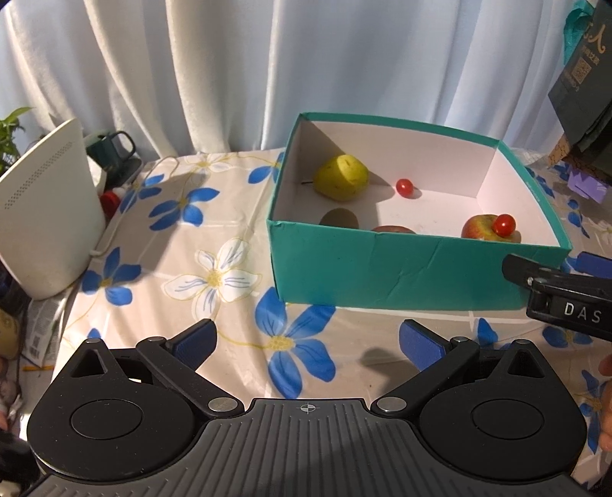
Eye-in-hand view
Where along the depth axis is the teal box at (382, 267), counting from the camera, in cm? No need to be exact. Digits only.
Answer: 22
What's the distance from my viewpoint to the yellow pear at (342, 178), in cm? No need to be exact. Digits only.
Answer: 34
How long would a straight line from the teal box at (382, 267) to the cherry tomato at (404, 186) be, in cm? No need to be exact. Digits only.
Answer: 20
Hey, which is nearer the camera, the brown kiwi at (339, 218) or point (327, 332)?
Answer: point (327, 332)
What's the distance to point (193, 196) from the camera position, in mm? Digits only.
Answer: 390
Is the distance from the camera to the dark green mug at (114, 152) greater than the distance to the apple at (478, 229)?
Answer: Yes
